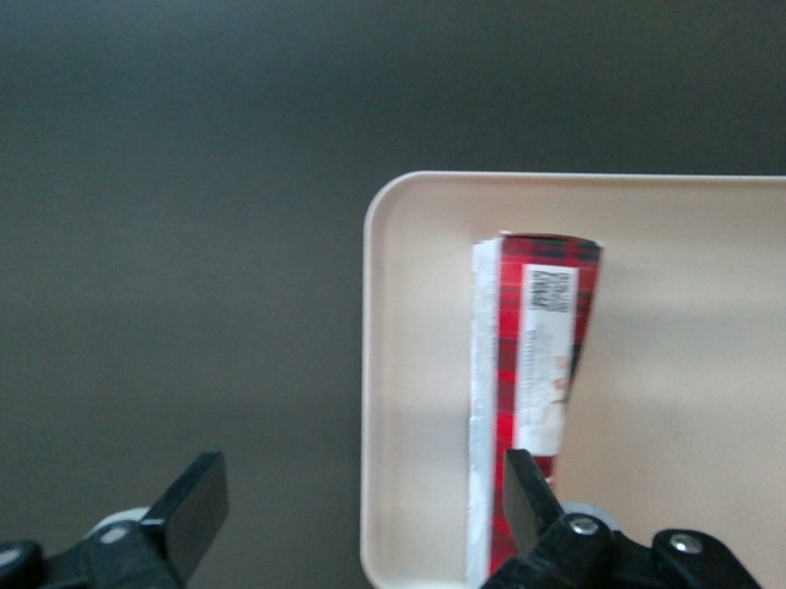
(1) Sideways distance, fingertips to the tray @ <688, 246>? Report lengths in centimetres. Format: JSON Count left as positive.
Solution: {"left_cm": -18.2}
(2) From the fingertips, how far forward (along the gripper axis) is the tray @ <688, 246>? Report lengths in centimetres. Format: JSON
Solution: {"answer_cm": 12.2}
